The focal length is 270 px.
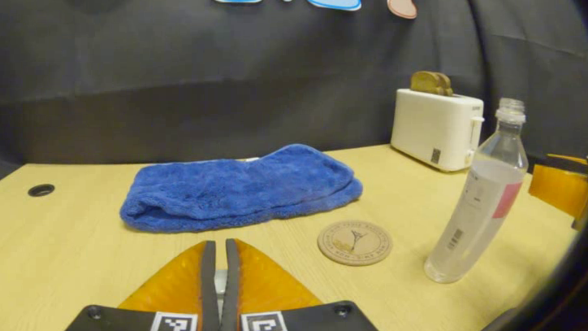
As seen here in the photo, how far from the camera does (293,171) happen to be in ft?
1.511

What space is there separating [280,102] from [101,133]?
0.417 metres

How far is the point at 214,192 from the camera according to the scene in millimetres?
370

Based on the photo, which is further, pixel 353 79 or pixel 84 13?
pixel 353 79

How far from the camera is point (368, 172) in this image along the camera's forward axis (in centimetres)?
54.9

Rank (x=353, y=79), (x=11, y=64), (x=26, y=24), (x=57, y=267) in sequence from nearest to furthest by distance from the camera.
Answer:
(x=57, y=267) < (x=26, y=24) < (x=11, y=64) < (x=353, y=79)

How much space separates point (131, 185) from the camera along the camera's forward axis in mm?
385

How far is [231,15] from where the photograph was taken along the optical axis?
460 mm

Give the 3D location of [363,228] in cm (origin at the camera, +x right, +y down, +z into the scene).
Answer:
(10.2, 10.1, 35.3)

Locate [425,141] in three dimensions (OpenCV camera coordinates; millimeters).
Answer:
(300, -46, 528)

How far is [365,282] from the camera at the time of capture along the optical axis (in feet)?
0.843

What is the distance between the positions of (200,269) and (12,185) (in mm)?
566

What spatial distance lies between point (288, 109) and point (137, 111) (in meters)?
0.344

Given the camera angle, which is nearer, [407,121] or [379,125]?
[407,121]

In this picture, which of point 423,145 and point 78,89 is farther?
point 423,145

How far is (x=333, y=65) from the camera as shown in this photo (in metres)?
0.600

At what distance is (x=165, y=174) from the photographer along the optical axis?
1.357ft

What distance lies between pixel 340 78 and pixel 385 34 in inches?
8.75

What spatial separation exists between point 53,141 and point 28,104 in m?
0.120

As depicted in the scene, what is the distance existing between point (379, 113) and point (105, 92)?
700mm

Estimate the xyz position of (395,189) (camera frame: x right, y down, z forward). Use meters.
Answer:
(0.197, 0.056, 0.471)

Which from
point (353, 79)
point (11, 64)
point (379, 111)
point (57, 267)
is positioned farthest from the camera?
point (379, 111)

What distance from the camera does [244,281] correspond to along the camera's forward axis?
10.5cm
